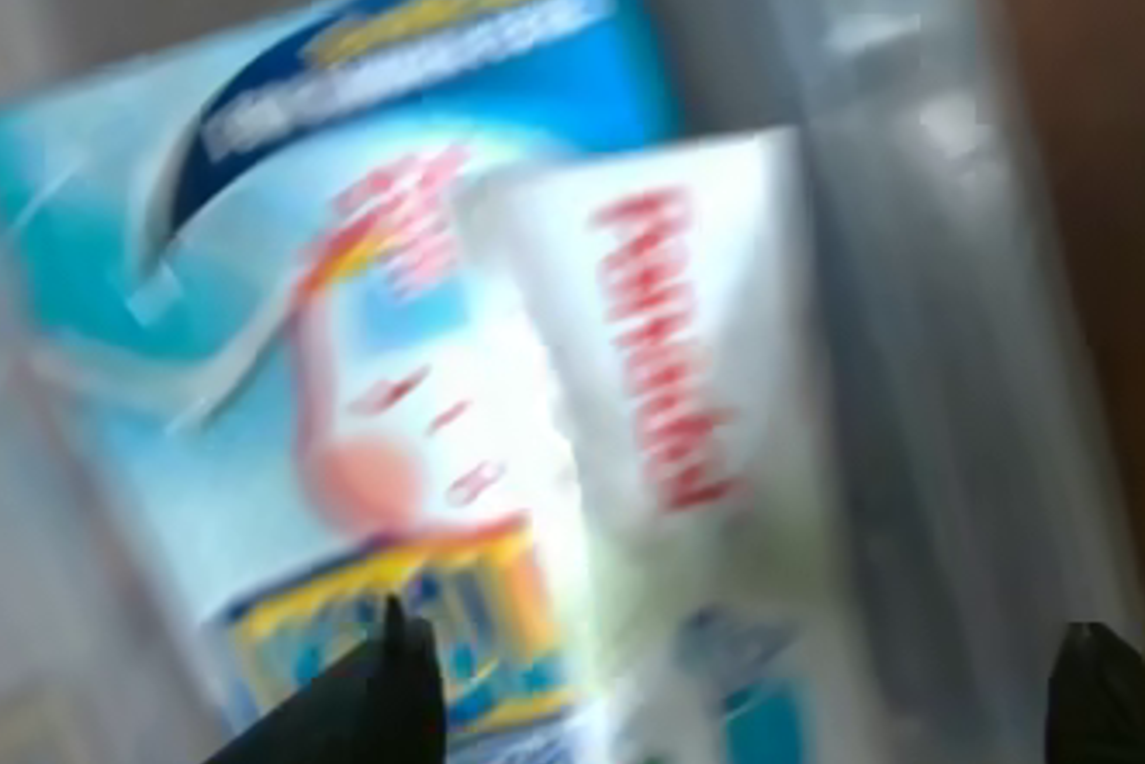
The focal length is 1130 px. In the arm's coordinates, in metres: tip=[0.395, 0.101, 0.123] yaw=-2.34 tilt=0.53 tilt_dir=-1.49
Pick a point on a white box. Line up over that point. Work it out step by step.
White box: pixel (683, 478)
Spot straight below the gripper: (546, 503)
Gap right in the picture ≈ 0.021 m
Gap up in the picture ≈ 0.003 m
Picture right, in the arm's axes = (cos(yaw), sin(yaw)) = (cos(-2.34), sin(-2.34)) = (-0.696, -0.718)
Picture up, in the arm's axes = (-sin(yaw), cos(yaw)) = (0.718, -0.696)
Move = gap right * picture right + gap up * picture up = 0.021 * (-0.696, -0.718) + 0.003 * (0.718, -0.696) = (-0.012, -0.017) m
New position = tip + move = (0.395, 0.101) + (-0.012, -0.017) = (0.383, 0.084) m
Distance to move = sqrt((-0.012)^2 + (-0.017)^2) = 0.021 m
Lined up to begin with (within 0.02 m)? 0.021 >= 0.02, so no
